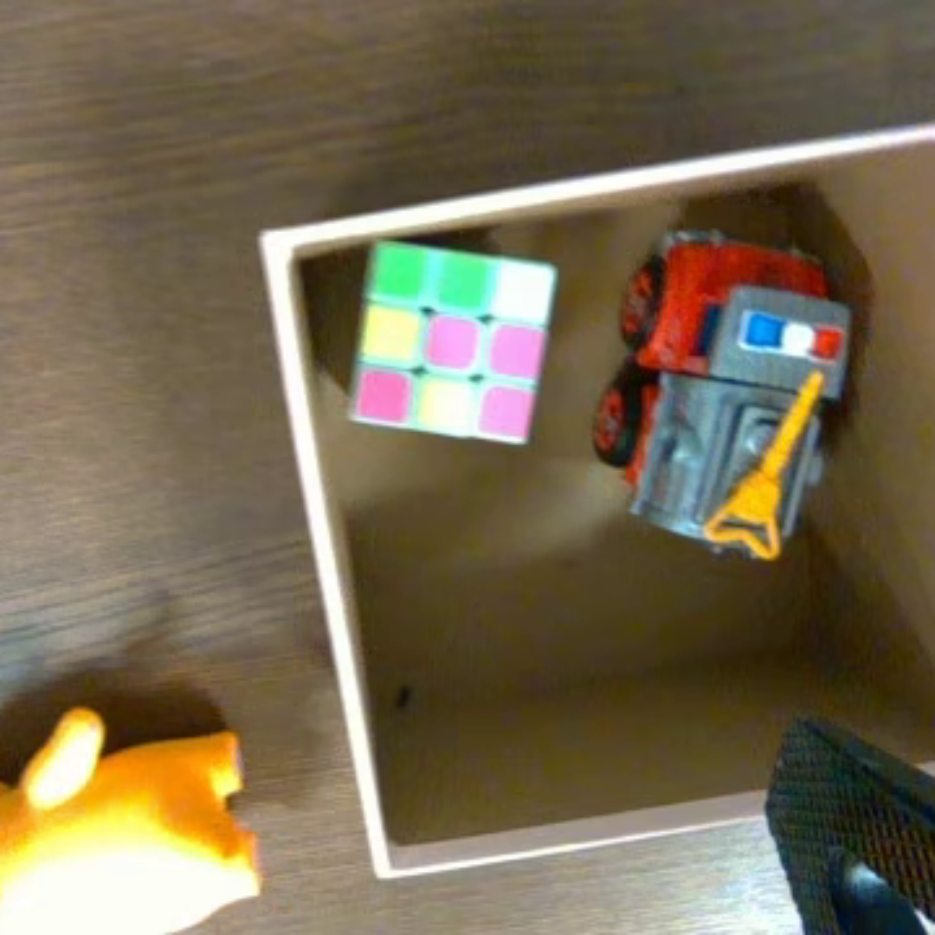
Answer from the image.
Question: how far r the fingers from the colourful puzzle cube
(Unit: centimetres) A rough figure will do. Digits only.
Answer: 19

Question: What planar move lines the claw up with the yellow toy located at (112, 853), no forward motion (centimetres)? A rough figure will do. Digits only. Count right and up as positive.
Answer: (-9, -18)

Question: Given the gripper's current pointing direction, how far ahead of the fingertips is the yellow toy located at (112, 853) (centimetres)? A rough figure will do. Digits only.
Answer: 13

